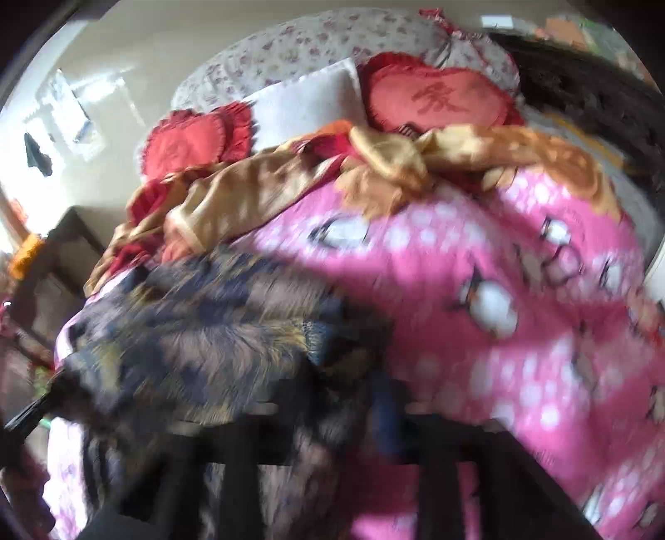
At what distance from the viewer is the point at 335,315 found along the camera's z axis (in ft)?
0.44

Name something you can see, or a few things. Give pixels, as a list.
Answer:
- garment (208,345)

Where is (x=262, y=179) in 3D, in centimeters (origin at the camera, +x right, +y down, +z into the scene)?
(-8.0, -12.8, 25.8)

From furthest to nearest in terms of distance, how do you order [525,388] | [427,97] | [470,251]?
[427,97] > [470,251] > [525,388]

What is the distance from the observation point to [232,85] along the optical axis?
0.50 metres

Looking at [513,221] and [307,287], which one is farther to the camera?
[513,221]

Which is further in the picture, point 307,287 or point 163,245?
point 163,245

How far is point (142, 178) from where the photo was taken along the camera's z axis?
0.65 m

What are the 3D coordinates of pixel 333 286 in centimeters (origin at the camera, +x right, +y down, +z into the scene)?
(0.0, -0.4, 15.3)

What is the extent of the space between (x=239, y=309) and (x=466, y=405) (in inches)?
6.33

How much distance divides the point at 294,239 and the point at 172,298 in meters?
0.12

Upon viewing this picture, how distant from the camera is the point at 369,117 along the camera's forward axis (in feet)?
1.73

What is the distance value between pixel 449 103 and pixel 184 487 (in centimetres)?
68.5

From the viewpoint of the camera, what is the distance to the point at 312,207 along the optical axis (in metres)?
0.24

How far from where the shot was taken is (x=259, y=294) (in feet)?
0.54

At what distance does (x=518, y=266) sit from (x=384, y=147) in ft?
0.58

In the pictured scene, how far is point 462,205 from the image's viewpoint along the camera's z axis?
0.649ft

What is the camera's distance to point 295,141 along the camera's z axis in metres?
0.32
